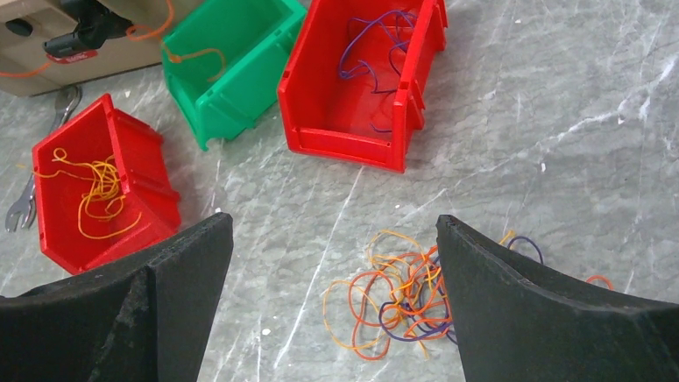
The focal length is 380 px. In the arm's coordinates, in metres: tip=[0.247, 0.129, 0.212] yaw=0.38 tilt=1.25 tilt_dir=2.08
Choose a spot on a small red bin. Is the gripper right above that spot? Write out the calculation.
Small red bin: pixel (98, 123)
Where the gripper would land: (425, 273)
Offset right in the image ≈ -0.361 m
Offset up in the image ≈ 0.178 m
Image right, in the arm's axes = (cos(yaw), sin(yaw)) = (cos(0.38), sin(0.38)) = (0.929, 0.371)
Image up, in the arm's axes = (-sin(yaw), cos(yaw)) = (-0.371, 0.929)
Move = offset right × image right + offset up × image up = -0.361 × (0.929, 0.371) + 0.178 × (-0.371, 0.929) = (-0.401, 0.031) m
Goal = tip + move = (0.247, 0.129) + (-0.401, 0.031) = (-0.154, 0.160) m
Distance to move = √((-0.401)² + 0.031²) = 0.402 m
Lined up (within 0.02 m)? 0.402 ≥ 0.02, so no
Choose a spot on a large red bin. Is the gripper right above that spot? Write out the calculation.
Large red bin: pixel (335, 114)
Where the gripper would land: (425, 273)
Offset right in the image ≈ -0.082 m
Offset up in the image ≈ 0.167 m
Image right, in the arm's axes = (cos(yaw), sin(yaw)) = (cos(0.38), sin(0.38)) = (0.929, 0.371)
Image up, in the arm's axes = (-sin(yaw), cos(yaw)) = (-0.371, 0.929)
Move = offset right × image right + offset up × image up = -0.082 × (0.929, 0.371) + 0.167 × (-0.371, 0.929) = (-0.138, 0.125) m
Goal = tip + move = (0.247, 0.129) + (-0.138, 0.125) = (0.109, 0.254) m
Distance to move = √((-0.138)² + 0.125²) = 0.186 m
Lined up (within 0.02 m)? 0.186 ≥ 0.02, so no
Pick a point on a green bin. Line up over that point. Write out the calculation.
Green bin: pixel (245, 22)
Where the gripper would land: (425, 273)
Offset right in the image ≈ -0.186 m
Offset up in the image ≈ 0.294 m
Image right, in the arm's axes = (cos(yaw), sin(yaw)) = (cos(0.38), sin(0.38)) = (0.929, 0.371)
Image up, in the arm's axes = (-sin(yaw), cos(yaw)) = (-0.371, 0.929)
Move = offset right × image right + offset up × image up = -0.186 × (0.929, 0.371) + 0.294 × (-0.371, 0.929) = (-0.282, 0.204) m
Goal = tip + move = (0.247, 0.129) + (-0.282, 0.204) = (-0.035, 0.333) m
Distance to move = √((-0.282)² + 0.204²) = 0.348 m
Lined up before the move (within 0.02 m)? 0.348 ≥ 0.02, so no
